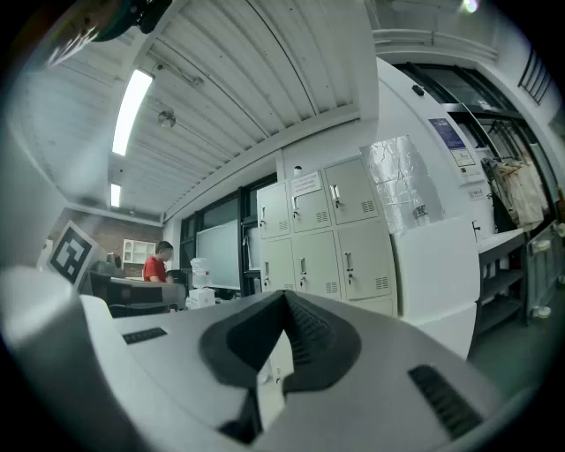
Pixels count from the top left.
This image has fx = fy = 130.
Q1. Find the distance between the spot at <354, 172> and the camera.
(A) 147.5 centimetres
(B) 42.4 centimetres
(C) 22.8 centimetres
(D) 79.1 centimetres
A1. D

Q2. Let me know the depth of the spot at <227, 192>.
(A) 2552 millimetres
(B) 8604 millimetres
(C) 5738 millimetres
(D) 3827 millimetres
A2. A

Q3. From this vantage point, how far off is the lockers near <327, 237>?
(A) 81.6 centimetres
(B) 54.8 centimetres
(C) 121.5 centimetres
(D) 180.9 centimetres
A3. A

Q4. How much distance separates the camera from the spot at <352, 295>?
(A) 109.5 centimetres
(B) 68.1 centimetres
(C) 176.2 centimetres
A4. B

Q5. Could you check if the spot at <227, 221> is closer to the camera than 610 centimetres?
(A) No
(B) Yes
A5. B

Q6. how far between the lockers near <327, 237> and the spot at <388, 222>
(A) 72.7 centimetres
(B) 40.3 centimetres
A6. B

